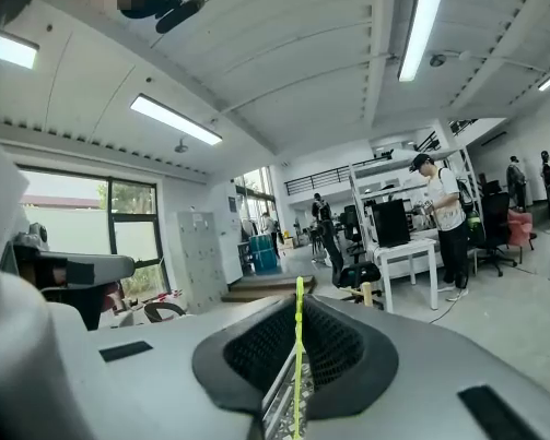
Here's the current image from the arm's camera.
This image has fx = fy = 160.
I want the one farther from the camera, the surface at (234, 165) or the surface at (366, 96).
The surface at (234, 165)
How far from the surface at (388, 296) is the surface at (234, 162)? Measure in m.
3.63m
Estimate the camera's range to the surface at (343, 152). Measure in m.
5.07m
Along the viewing direction, how far away is the surface at (388, 296)? Measure in m.
1.31m
Give me the range from the camera to the surface at (394, 273). Measure in m.
1.93m
If you stretched a string from the surface at (366, 96) straight to the surface at (224, 252), how long would it be? Measure in m.
3.84m
Camera-to-surface at (234, 162) range? Measure in m.
3.54m
In this picture, how far from the camera is the surface at (224, 252)? Measure in m.
3.52m
